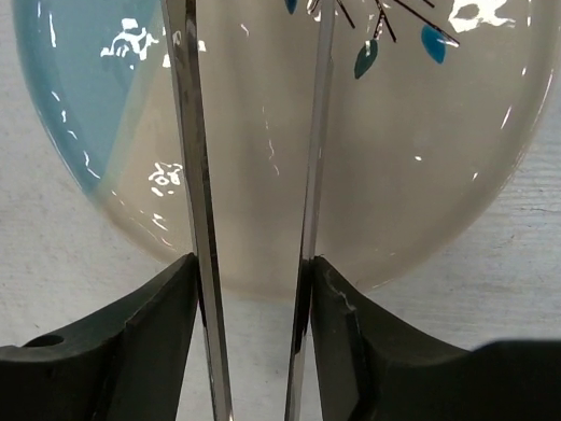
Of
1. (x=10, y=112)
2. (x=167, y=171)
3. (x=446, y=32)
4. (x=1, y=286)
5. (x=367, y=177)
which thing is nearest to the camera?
(x=446, y=32)

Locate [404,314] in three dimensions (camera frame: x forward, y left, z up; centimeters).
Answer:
(19.3, -5.7, -4.8)

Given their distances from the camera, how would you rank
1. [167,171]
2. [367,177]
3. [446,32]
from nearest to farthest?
[446,32]
[367,177]
[167,171]

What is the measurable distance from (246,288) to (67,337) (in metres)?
0.14

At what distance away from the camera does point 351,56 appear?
0.15 m

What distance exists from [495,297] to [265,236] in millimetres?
102

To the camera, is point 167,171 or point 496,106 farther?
point 167,171

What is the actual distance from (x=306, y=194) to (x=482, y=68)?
7.7cm

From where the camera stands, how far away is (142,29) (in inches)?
6.72

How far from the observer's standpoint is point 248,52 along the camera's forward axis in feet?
0.53

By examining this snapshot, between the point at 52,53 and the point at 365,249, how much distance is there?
6.44 inches

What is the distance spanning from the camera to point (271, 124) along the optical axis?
17.0cm

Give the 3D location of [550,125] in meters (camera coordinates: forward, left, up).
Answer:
(0.149, -0.095, 0.030)

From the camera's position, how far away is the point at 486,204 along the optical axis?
154mm

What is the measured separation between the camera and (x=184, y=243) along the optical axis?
20.6 centimetres

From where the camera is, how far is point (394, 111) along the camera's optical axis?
154mm

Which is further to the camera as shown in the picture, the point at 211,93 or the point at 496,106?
the point at 211,93

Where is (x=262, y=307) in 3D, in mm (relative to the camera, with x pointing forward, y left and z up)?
(215, 9, -50)

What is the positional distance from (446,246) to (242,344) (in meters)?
0.12

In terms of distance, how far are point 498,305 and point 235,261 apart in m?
0.12

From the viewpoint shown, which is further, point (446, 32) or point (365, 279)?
point (365, 279)

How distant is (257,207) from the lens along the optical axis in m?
0.19

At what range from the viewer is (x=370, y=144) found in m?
0.16
